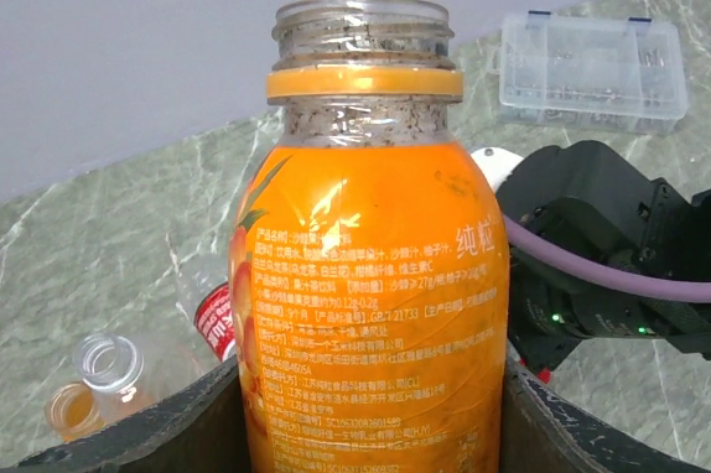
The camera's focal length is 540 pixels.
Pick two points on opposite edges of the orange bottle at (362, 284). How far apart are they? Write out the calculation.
True size ≈ 5.7 cm
Endpoints: (229, 284), (508, 284)
Size in the image = 508 - 229 = 279 px
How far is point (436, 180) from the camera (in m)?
0.101
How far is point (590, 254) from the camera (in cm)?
25.1
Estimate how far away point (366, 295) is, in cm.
9.5
